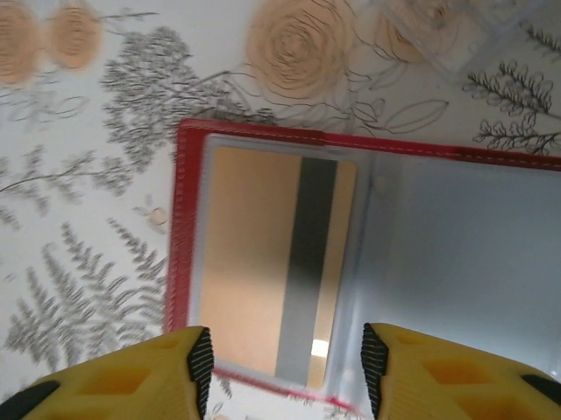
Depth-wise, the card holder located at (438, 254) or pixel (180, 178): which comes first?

the card holder located at (438, 254)

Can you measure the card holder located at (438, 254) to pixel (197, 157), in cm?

approx. 9.2 cm

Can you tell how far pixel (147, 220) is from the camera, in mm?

approx. 153 mm

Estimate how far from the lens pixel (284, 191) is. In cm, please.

approx. 12.4 cm

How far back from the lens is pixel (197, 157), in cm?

approx. 13.2 cm

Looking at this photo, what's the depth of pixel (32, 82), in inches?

approx. 6.4 in

